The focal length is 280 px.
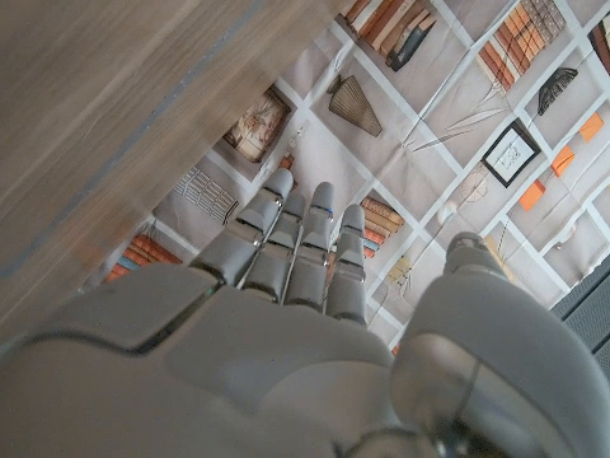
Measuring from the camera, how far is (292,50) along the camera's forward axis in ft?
1.70

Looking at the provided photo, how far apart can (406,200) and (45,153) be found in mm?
569

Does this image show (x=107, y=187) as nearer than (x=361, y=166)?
Yes

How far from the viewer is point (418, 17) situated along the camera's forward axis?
1.794ft

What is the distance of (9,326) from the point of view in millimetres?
485

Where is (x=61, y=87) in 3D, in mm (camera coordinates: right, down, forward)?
(-163, -89, 219)

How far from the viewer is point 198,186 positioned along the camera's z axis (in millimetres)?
621

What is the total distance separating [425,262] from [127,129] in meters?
0.60

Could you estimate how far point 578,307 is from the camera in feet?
3.82

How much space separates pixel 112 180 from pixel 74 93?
0.16 meters

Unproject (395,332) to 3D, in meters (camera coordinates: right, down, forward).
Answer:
(0.235, 0.246, 0.692)

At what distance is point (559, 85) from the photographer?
0.56 meters

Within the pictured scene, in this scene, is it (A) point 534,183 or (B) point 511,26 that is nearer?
(B) point 511,26

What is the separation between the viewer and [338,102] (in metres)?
0.59

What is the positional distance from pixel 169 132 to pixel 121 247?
35.1 cm

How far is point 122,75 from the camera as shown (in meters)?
0.25

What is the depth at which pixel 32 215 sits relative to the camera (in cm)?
31.0

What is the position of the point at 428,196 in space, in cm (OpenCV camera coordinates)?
(28.6, -6.9, 61.8)

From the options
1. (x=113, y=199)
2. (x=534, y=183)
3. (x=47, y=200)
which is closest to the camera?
(x=47, y=200)

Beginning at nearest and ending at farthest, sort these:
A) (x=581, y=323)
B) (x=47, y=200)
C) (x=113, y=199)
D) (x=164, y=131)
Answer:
(x=47, y=200) → (x=164, y=131) → (x=113, y=199) → (x=581, y=323)

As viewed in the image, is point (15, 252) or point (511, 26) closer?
point (15, 252)

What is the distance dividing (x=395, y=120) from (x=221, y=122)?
34.5 cm

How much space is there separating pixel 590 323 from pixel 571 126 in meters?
1.05
